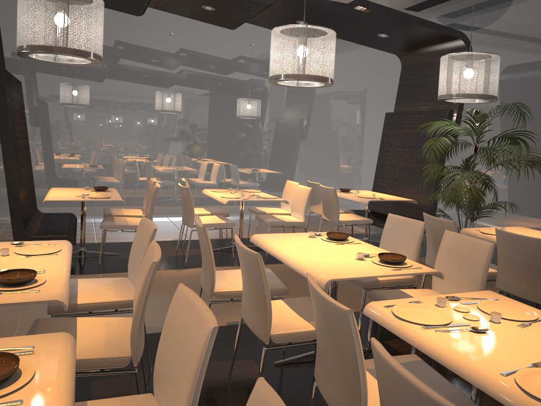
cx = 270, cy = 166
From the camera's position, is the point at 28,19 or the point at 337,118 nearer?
the point at 28,19

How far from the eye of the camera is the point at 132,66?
7541mm

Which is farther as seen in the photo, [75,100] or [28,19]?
[75,100]

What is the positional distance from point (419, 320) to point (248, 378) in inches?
52.0

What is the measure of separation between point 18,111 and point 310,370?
4.07 m

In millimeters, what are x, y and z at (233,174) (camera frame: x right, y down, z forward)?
(-653, 151, 8309)

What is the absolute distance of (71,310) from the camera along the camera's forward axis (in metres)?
2.58

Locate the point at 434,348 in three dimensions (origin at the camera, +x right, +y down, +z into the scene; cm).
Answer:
(59, 66, 168)

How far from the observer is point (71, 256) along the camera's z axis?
108 inches

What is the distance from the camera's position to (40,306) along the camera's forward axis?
12.3ft

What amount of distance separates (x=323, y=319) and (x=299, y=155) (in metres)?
7.04

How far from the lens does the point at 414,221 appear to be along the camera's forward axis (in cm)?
363

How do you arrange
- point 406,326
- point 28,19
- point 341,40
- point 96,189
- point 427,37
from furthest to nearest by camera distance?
point 341,40 → point 427,37 → point 96,189 → point 28,19 → point 406,326

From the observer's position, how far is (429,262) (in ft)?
13.2

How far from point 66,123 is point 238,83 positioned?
2.88 m

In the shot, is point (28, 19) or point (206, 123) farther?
point (206, 123)

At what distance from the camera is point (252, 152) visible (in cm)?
841

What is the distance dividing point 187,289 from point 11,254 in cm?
144

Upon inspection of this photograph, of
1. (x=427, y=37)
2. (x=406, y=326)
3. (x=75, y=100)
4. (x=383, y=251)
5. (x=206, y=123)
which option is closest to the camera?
(x=406, y=326)

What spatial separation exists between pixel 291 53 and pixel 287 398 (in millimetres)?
2836

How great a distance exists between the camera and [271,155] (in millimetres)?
8553

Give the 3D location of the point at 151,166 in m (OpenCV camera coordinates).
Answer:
(-1.97, 0.01, 7.76)

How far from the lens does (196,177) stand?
8.06 m
